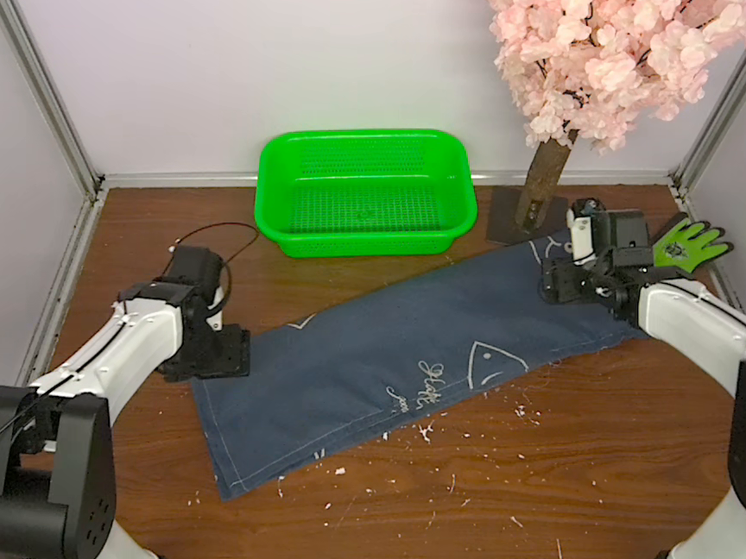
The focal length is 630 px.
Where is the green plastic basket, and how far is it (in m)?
(330, 192), 1.211 m
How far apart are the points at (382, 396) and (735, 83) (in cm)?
79.5
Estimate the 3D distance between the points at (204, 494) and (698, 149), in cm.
104.6
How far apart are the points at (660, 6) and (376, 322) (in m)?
0.588
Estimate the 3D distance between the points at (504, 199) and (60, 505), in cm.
92.8
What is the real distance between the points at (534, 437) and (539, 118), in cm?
46.3
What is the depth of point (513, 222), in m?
1.147
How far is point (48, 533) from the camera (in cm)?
45.3
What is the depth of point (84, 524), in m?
0.458
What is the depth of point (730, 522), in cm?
55.7
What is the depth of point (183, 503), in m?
0.854
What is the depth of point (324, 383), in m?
0.949
